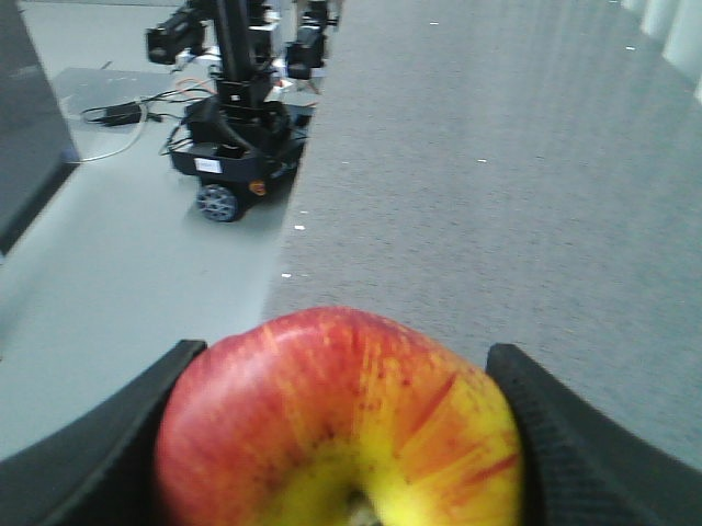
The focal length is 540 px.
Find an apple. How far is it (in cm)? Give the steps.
Pixel: (327, 415)
Opposite edges: (163, 416), (511, 416)
Size in the image = 511 − 163 = 348 px
Actual size ≈ 5.9 cm
Depth = focal length × actual size / size in the image = 540 × 5.9 / 348 = 9.2 cm
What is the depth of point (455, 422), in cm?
8.8
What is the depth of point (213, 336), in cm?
161.5
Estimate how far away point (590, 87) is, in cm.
97.3
